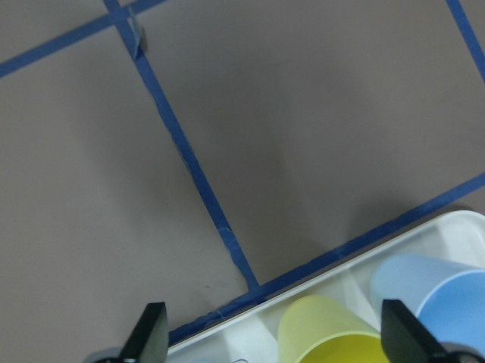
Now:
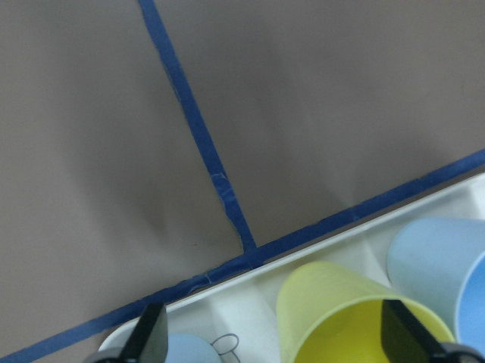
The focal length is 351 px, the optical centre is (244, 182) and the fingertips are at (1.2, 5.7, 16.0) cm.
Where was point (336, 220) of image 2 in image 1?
[325, 259]
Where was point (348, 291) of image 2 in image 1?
[335, 324]
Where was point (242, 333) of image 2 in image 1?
[250, 358]
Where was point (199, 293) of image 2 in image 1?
[213, 327]
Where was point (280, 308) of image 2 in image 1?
[281, 336]
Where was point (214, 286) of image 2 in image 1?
[225, 321]
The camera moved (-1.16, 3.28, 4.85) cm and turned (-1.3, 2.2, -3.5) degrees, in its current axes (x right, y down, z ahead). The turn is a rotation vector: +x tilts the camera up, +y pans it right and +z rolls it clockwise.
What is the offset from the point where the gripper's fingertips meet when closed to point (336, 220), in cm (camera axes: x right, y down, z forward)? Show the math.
Same point in image 1: (325, 259)
Lens distortion: small
Without the rotation = (325, 259) rotated by (1.3, -2.2, 3.5) degrees = (306, 254)
Shift in y = 254 - 220 = 34 px
Pixels from centre = 254 - 182 = 72 px
Depth = (focal length · move down - pixels from centre · move ahead) / shift = (351 · 3.28 - 72 · 4.85) / 34 = (1151.28 - 349.2) / 34 = 802.08 / 34 = 23.6 cm
Right of the camera = (x - centre x) · depth / focal length = (336 - 244) · 23.6 / 351 = 6.2 cm
Down from the camera = (y - centre y) · depth / focal length = (220 - 182) · 23.6 / 351 = 2.6 cm
Offset = (right, down, depth) - fingertips = (6.2, 2.6, 23.6) - (1.2, 5.7, 16.0) = (5.0, -3.1, 7.6) cm
Would the fingertips close on that exact spot? no
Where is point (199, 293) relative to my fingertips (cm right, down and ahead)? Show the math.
Same point in image 1: (213, 327)
Lens distortion: small
Without the rotation = (213, 327) rotated by (1.3, -2.2, 3.5) degrees = (191, 316)
Shift in y = 316 - 293 = 23 px
Pixels from centre = 316 - 182 = 134 px
Depth = (focal length · move down - pixels from centre · move ahead) / shift = (351 · 3.28 - 134 · 4.85) / 23 = (1151.28 - 649.9) / 23 = 501.38 / 23 = 21.8 cm
Right of the camera = (x - centre x) · depth / focal length = (199 - 244) · 21.8 / 351 = -2.8 cm
Down from the camera = (y - centre y) · depth / focal length = (293 - 182) · 21.8 / 351 = 6.9 cm
Offset = (right, down, depth) - fingertips = (-2.8, 6.9, 21.8) - (1.2, 5.7, 16.0) = (-4.0, 1.2, 5.8) cm
Would the fingertips close on that exact spot? no
